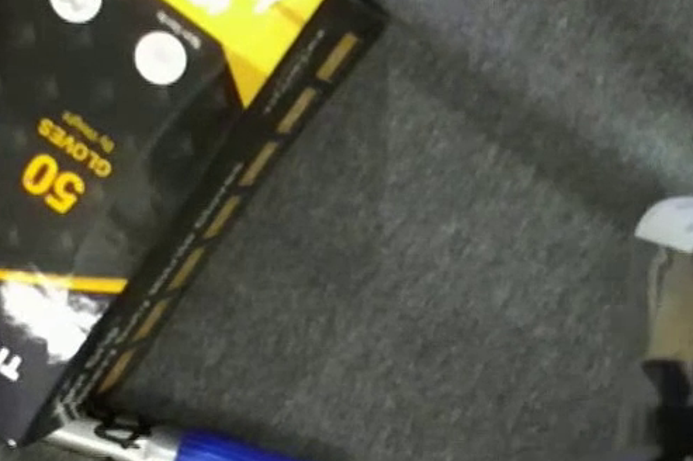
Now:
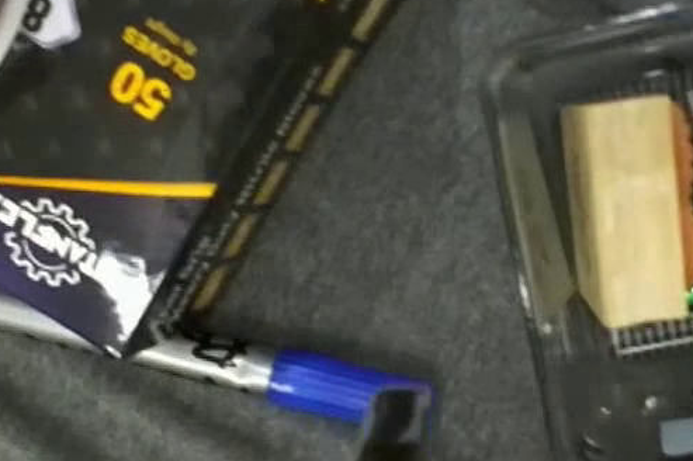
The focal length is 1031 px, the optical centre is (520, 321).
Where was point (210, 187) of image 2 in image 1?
[121, 283]
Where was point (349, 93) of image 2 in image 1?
[271, 180]
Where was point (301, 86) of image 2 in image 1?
[221, 182]
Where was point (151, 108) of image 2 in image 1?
[63, 201]
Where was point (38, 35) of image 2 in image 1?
out of view
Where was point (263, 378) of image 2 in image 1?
out of view
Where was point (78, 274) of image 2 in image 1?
out of view
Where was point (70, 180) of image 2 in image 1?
out of view
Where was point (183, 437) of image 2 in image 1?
out of view
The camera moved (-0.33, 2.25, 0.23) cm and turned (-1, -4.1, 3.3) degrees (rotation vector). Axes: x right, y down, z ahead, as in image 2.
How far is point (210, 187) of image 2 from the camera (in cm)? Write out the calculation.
Match in image 1: (121, 283)
Lens distortion: small
Corrected for the turn = (121, 283) rotated by (1, 4.1, -3.3) degrees = (201, 287)
Parallax in y = 287 − 187 = 100 px
Pixels from centre = 287 − 321 = -34 px
Depth = (focal length × move down − pixels from centre × move ahead) / parallax = (1031 × 2.25 − (-34) × 0.23) / 100 = (2319.75 − (-7.82)) / 100 = 2327.57 / 100 = 23.3 cm
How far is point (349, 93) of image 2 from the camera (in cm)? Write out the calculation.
Match in image 1: (271, 180)
Lens distortion: small
Corrected for the turn = (271, 180) rotated by (1, 4.1, -3.3) degrees = (339, 176)
Parallax in y = 176 − 93 = 83 px
Pixels from centre = 176 − 321 = -145 px
Depth = (focal length × move down − pixels from centre × move ahead) / parallax = (1031 × 2.25 − (-145) × 0.23) / 83 = (2319.75 − (-33.35)) / 83 = 2353.1 / 83 = 28.4 cm
